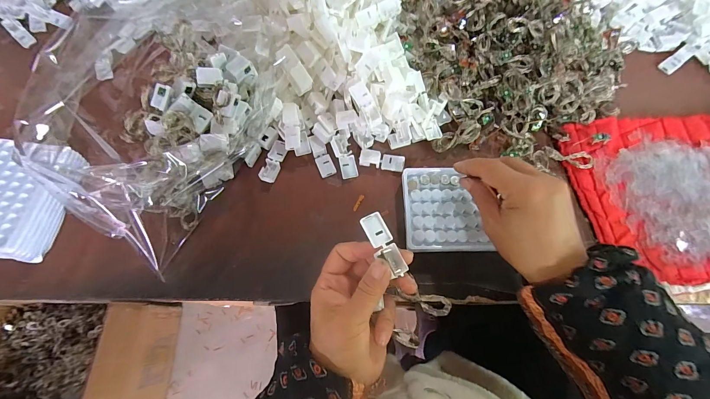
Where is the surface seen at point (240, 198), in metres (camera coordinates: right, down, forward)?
(-0.138, -0.001, 0.368)

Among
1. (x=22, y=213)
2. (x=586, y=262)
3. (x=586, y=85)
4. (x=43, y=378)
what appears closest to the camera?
(x=586, y=262)

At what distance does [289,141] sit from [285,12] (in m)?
0.152

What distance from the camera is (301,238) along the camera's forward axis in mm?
358

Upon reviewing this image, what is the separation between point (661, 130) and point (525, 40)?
206 mm

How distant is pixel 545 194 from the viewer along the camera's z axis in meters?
0.243

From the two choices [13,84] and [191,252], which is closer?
[191,252]

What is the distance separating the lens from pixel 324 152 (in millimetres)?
385

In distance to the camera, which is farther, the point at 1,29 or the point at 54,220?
the point at 1,29

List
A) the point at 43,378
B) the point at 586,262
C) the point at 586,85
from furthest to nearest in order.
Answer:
the point at 43,378 → the point at 586,85 → the point at 586,262

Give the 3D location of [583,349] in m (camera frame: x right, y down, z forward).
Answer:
(0.172, 0.113, 0.231)

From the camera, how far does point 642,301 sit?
218 mm

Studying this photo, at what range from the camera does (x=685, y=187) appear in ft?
1.159

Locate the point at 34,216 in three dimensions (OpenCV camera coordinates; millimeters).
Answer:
(-357, 19, 342)

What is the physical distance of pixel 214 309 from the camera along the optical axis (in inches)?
39.48

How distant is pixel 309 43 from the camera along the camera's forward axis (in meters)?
0.357

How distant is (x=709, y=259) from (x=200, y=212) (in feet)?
1.839

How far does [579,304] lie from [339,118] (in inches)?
11.55

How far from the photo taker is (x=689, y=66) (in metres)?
0.425

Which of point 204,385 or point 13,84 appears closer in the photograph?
point 13,84

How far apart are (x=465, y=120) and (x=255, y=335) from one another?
0.900m

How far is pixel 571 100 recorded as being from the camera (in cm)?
38.8

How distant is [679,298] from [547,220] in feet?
0.742
